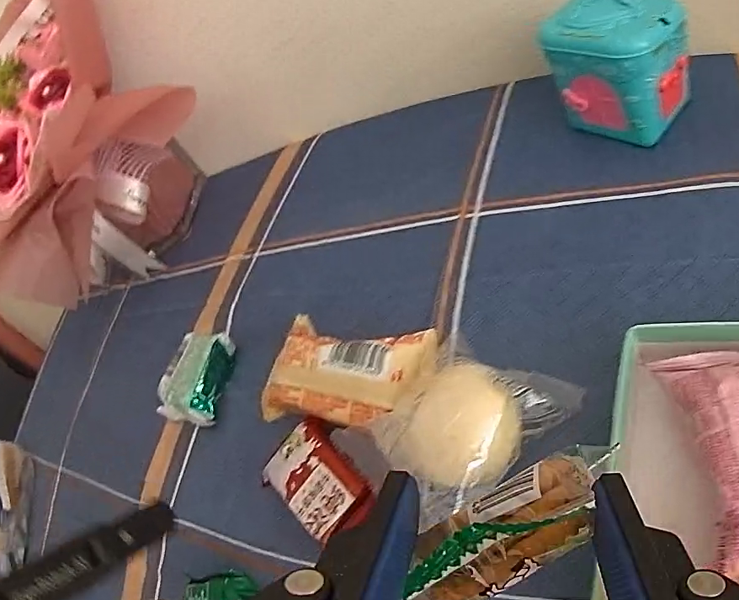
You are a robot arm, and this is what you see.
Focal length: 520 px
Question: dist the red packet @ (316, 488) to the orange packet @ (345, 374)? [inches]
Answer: 2.4 in.

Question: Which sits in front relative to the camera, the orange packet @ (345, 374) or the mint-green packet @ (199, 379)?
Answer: The orange packet.

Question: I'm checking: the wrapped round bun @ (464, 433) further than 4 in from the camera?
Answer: Yes.

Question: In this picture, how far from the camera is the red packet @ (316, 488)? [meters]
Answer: 0.251 m.

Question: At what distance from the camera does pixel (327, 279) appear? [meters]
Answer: 0.364 m.

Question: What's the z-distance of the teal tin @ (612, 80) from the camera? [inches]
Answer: 10.2 in.

